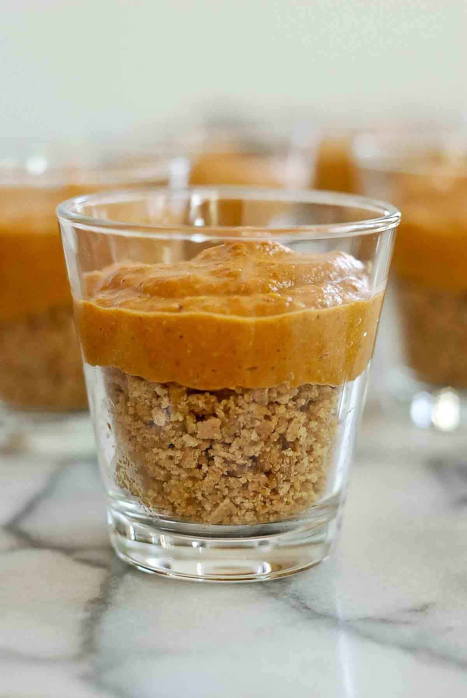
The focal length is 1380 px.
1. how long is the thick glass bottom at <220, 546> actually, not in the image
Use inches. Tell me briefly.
Looks like 1.9 inches.
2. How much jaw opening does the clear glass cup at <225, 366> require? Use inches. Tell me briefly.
roughly 3.3 inches
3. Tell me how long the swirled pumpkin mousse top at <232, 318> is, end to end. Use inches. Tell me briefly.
It comes to about 2.5 inches.
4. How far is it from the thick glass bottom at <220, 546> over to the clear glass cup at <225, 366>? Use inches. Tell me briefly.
1.6 inches or so.
